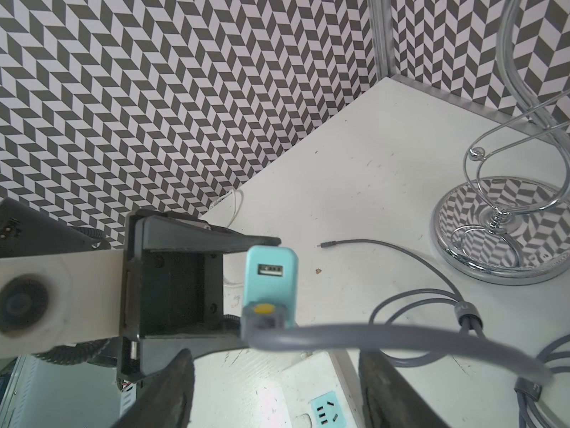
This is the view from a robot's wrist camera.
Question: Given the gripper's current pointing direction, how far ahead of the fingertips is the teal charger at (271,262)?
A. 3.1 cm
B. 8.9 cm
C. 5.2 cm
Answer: A

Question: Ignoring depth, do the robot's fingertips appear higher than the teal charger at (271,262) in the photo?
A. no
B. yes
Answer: A

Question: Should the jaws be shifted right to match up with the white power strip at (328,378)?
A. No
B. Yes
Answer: B

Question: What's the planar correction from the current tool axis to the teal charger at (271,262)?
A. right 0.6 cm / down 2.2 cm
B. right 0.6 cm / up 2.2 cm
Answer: B

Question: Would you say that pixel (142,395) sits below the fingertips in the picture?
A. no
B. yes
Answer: B

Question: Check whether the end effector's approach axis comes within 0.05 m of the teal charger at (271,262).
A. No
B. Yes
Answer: B

